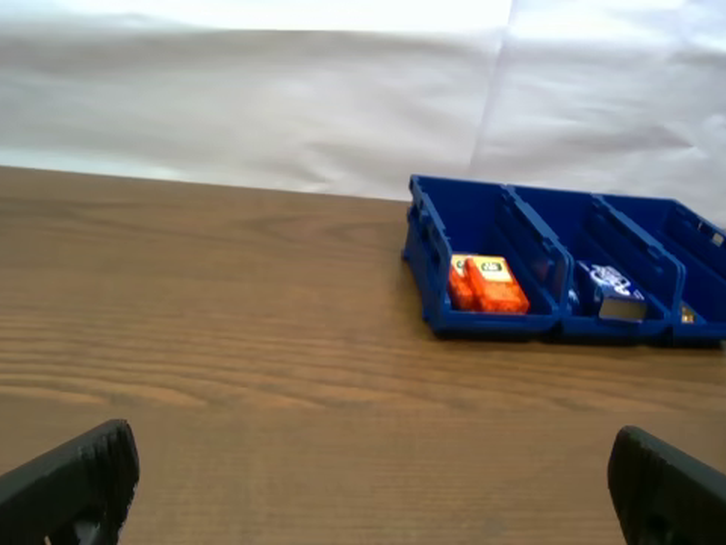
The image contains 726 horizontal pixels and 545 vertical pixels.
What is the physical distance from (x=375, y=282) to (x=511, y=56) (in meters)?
0.289

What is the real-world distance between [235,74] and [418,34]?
195mm

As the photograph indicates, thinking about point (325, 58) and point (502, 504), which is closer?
point (502, 504)

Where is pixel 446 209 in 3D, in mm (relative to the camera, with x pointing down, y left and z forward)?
(-61, -82, 480)

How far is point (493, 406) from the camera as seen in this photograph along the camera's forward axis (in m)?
0.343

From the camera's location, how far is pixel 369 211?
0.579m

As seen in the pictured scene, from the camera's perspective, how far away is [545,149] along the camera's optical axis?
578 millimetres

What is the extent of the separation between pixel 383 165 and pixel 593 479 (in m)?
0.390

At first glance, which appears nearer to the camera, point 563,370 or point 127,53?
point 563,370

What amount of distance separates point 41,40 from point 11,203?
0.167 metres

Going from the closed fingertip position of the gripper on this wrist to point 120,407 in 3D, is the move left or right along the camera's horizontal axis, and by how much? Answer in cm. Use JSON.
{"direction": "left", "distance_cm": 14.7}

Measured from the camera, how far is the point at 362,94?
1.740 feet

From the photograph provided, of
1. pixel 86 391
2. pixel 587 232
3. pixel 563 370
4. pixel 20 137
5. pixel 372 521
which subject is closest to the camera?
pixel 372 521

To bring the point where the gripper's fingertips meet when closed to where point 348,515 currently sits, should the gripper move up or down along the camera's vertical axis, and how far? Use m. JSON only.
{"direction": "down", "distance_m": 0.093}

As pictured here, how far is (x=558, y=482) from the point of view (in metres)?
0.297

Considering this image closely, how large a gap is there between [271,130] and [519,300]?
0.329 metres

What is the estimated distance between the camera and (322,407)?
12.54 inches

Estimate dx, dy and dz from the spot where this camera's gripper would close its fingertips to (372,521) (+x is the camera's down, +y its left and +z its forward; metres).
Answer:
(0.096, -0.005, 0.162)

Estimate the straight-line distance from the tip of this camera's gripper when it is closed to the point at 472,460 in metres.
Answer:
0.229

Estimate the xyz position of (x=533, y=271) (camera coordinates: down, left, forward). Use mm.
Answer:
(-1, -141, 406)

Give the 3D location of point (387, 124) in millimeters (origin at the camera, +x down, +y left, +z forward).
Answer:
(-165, -28, 549)

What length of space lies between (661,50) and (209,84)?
1.611 ft

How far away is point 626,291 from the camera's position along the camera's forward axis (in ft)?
1.265

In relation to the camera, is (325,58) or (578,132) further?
(578,132)

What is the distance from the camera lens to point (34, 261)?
0.407 m

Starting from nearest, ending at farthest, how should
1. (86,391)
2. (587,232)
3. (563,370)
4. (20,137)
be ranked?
(86,391), (563,370), (587,232), (20,137)

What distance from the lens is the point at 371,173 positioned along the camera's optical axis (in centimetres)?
57.8
